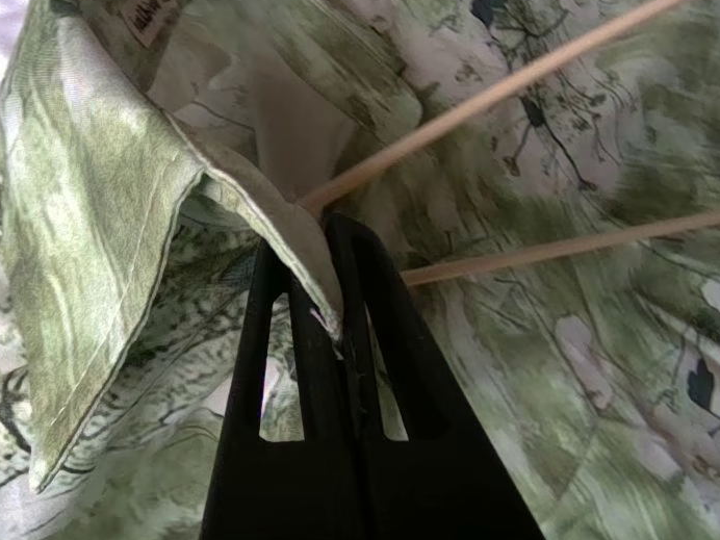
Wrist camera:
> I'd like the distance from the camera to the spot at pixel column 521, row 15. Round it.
The depth is 37 centimeters.
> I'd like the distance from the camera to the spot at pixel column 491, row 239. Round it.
The depth is 33 centimeters.
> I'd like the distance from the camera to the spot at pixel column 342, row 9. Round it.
The depth is 31 centimeters.
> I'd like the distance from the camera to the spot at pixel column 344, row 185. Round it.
The depth is 31 centimeters.
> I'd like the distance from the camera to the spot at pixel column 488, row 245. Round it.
The depth is 33 centimeters.
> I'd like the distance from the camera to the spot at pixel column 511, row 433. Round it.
The depth is 30 centimeters.
